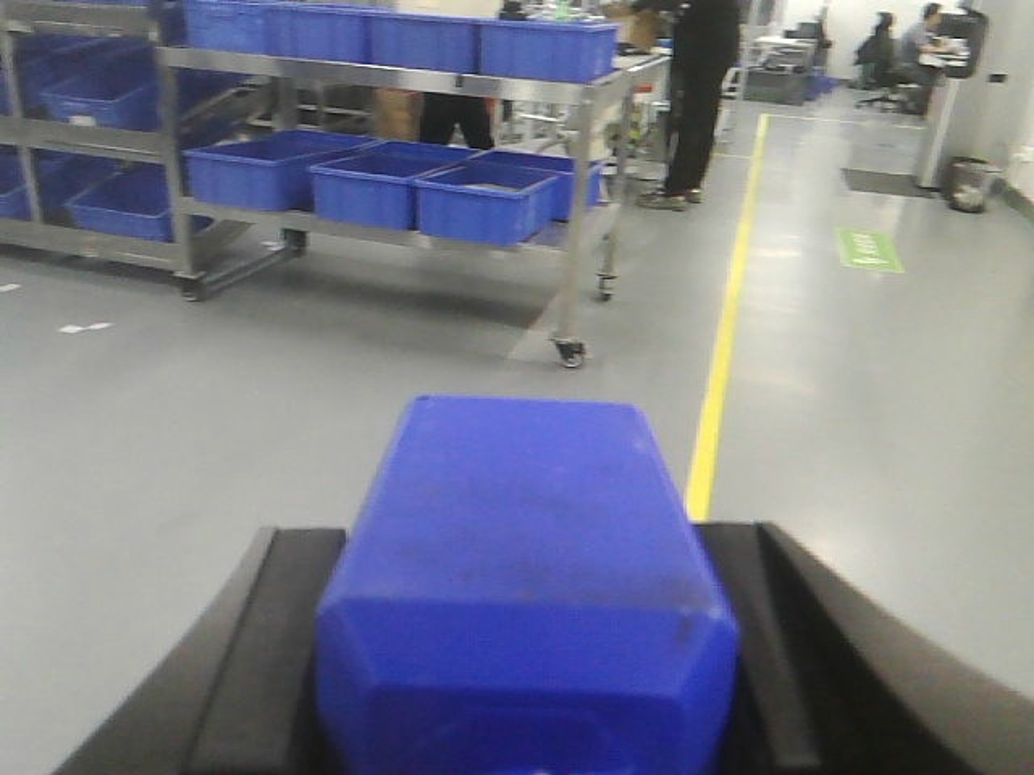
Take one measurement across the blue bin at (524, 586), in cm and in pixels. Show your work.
True size ~ 4.0 cm
Edges: (328, 586), (719, 586)
Size in the image = 719 - 328 = 391 px
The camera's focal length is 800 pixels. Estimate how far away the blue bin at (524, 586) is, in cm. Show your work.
Distance from the camera = focal length * true size / size in the image = 800 * 4.0 / 391 = 8.2 cm
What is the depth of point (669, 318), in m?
2.824
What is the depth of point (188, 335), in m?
2.549
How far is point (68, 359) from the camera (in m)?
2.367
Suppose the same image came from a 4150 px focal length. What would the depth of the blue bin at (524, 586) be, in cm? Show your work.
Distance from the camera = focal length * true size / size in the image = 4150 * 4.0 / 391 = 42.5 cm
